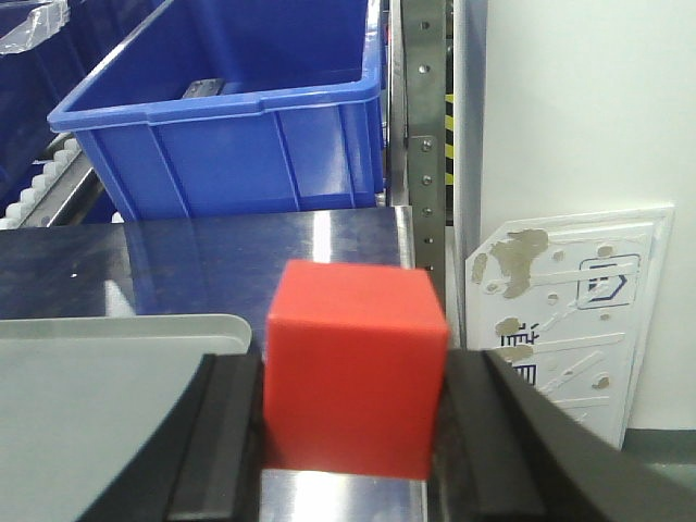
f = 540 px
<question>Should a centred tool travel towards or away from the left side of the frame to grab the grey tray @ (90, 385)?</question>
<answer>towards</answer>
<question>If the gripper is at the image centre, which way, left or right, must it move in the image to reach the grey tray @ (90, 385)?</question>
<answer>left</answer>
